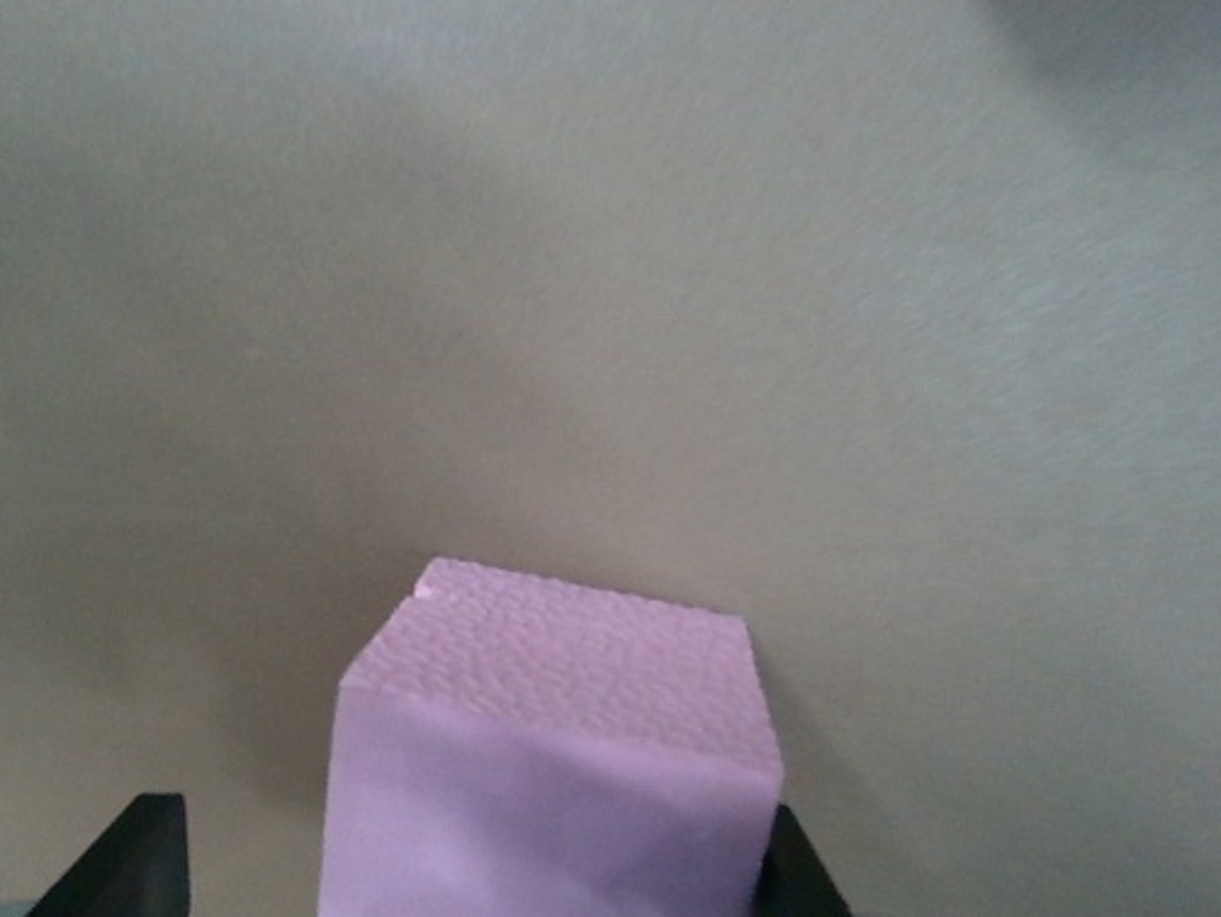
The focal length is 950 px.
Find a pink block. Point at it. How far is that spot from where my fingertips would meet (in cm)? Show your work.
Where the fingertips would meet: pixel (466, 851), depth ≈ 16.4 cm
Pink block: pixel (558, 769), depth ≈ 12.3 cm
Forward = object depth − fingertip depth = 12.3 − 16.4 = -4.1 cm
Right of the fingertips ≈ 1.5 cm
Down from the fingertips ≈ -2.6 cm
Total distance = √(forward² + right² + down²) = √((-4.1)² + 1.5² + (-2.6)²) = 5.1 cm
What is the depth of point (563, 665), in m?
0.141
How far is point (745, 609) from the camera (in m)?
0.174
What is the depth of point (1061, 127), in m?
0.149
